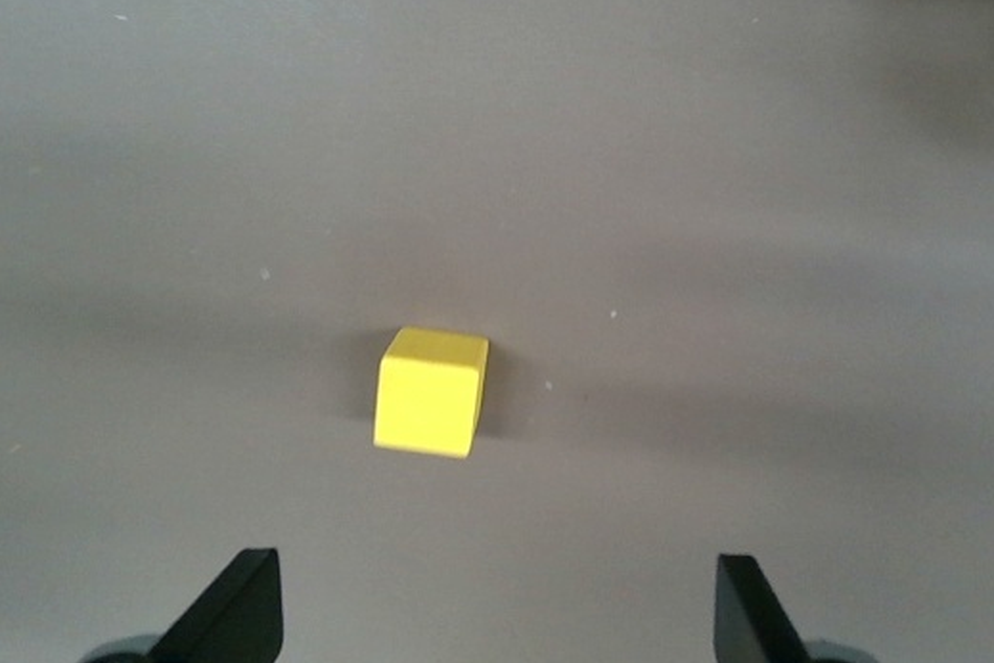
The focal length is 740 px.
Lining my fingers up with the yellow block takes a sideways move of 48 millimeters left.
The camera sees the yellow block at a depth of 369 millimeters.
